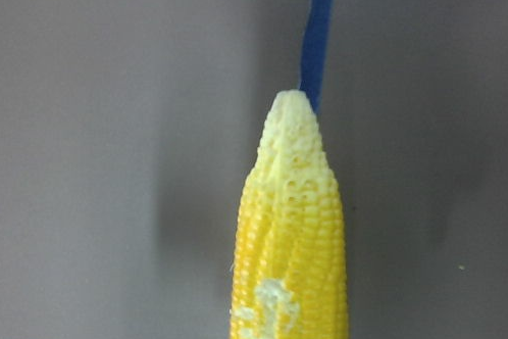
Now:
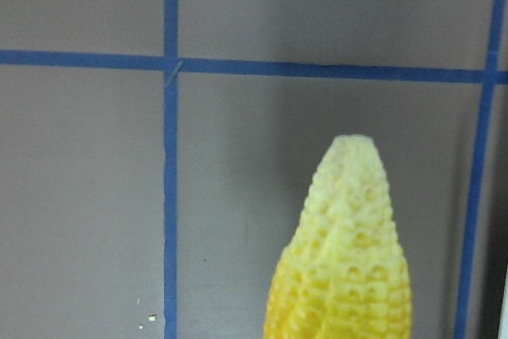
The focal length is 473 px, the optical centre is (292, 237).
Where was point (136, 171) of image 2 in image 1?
[257, 23]
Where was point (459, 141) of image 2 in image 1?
out of view
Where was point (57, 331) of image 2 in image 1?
[84, 302]
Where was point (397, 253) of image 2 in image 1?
moved
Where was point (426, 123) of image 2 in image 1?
out of view
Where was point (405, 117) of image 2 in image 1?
out of view
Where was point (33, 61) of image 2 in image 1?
out of view
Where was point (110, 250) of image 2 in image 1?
[191, 170]
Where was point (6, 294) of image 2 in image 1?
[0, 229]
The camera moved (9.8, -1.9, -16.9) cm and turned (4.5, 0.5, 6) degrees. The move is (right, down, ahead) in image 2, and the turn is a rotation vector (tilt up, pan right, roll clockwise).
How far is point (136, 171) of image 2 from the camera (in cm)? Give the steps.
Match in image 1: (257, 23)
Lens distortion: small
Without the rotation = (257, 23) rotated by (-4.5, -0.5, -6) degrees = (234, 71)
Parallax in y = 71 - 171 = -100 px
Pixels from centre = 71 - 237 = -166 px
Depth = (focal length * move down - pixels from centre * move ahead) / parallax = (473 * (-1.9) - (-166) * (-16.9)) / (-100) = (-898.7 - 2805.4) / (-100) = -3704.1 / (-100) = 37.0 cm
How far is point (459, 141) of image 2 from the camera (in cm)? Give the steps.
Match in image 1: out of view, so can't triangulate
Estimated depth ~ 38.0 cm
